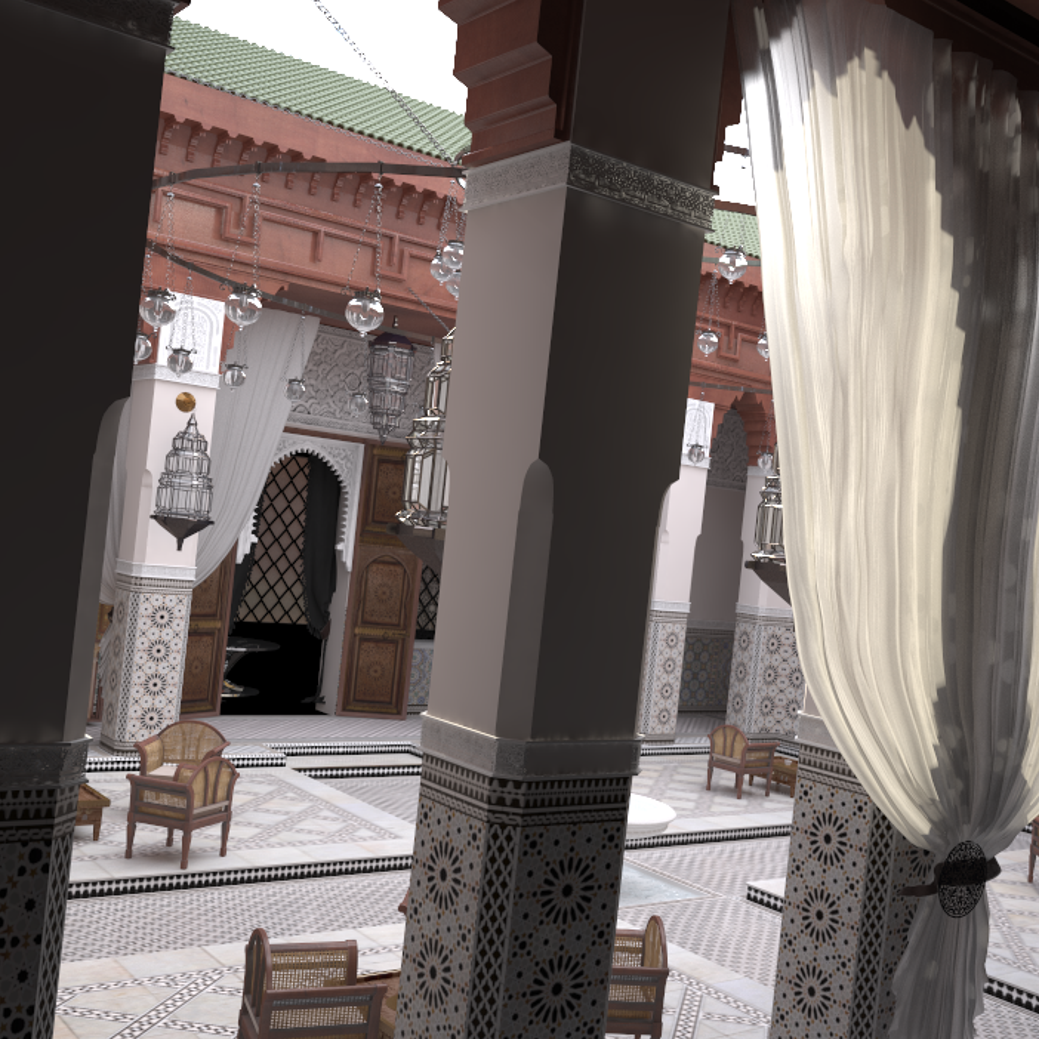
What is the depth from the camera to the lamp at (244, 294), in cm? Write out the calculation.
Opposite edges: (256, 173), (256, 322)
Real size parallel to the image plane ≈ 32.4 cm
Size in the image = 322 - 173 = 149 px
Focal length ≈ 1310 px
Depth = focal length · real size / size in the image = 1310 · 32.4 / 149 = 284.9 cm
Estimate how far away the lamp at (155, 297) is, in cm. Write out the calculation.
Opposite edges: (166, 190), (168, 325)
Real size parallel to the image plane ≈ 31.2 cm
Size in the image = √((168 - 166)² + (325 - 190)²) = 135 px
Depth = focal length · real size / size in the image = 1310 · 31.2 / 135 = 302.8 cm
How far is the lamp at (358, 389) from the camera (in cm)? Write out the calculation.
Opposite edges: (362, 336), (362, 413)
Real size parallel to the image plane ≈ 29.7 cm
Size in the image = 413 - 336 = 77 px
Depth = focal length · real size / size in the image = 1310 · 29.7 / 77 = 505.3 cm
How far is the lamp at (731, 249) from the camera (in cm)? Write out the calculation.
Opposite edges: (719, 185), (719, 276)
Real size parallel to the image plane ≈ 24.7 cm
Size in the image = 276 - 185 = 91 px
Depth = focal length · real size / size in the image = 1310 · 24.7 / 91 = 355.6 cm
